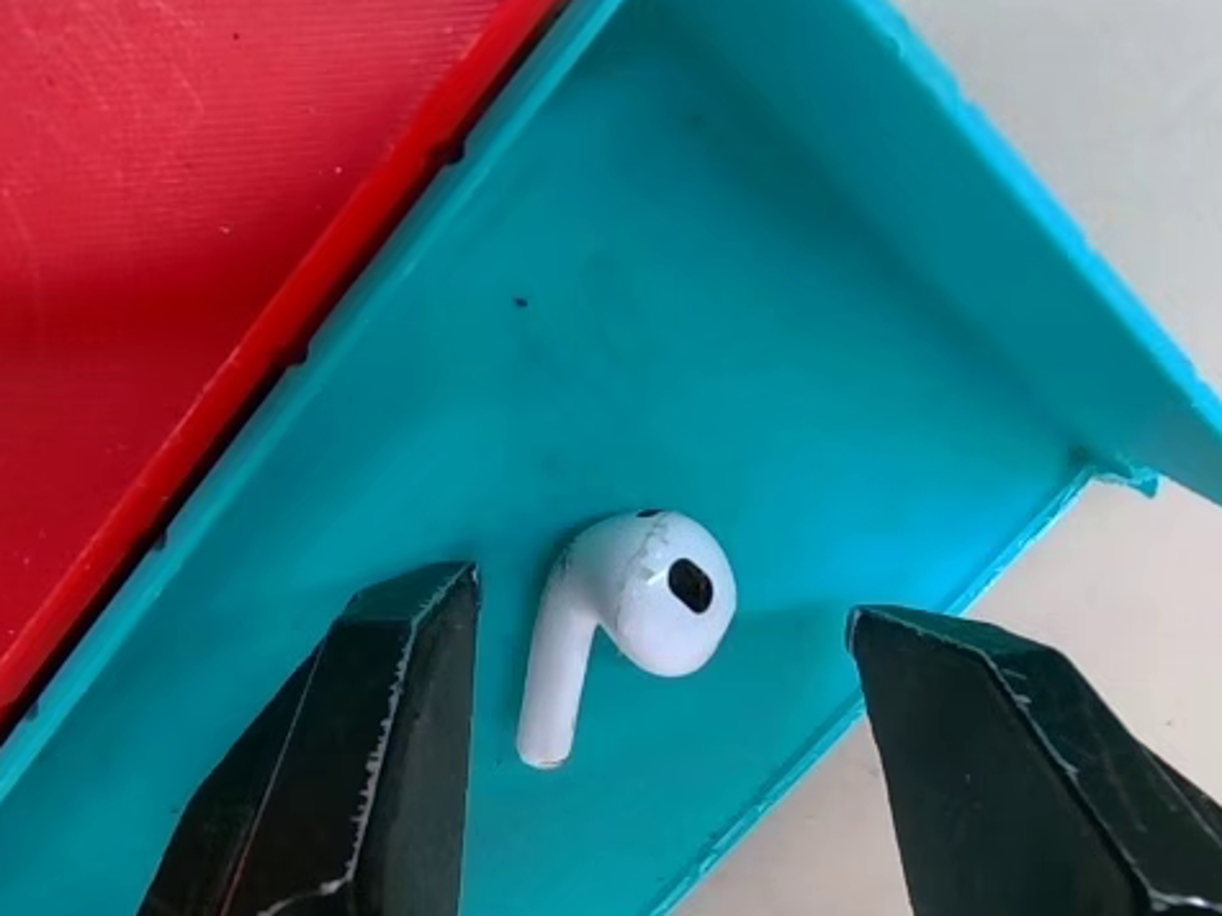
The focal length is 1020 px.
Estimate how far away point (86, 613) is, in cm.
6.9
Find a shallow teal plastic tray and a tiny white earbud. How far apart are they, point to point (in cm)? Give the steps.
Shallow teal plastic tray: at (731, 274), depth ≈ 9.8 cm
Tiny white earbud: at (647, 575), depth ≈ 9.7 cm
Difference across the image ≈ 3.0 cm
Depth difference = 9.8 - 9.7 = 0.1 cm
Total distance = sqrt(difference across the image^2 + depth difference^2) = sqrt(3.0^2 + 0.1^2) = 3.0 cm
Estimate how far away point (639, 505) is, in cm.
10.4
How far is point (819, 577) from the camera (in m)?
0.109
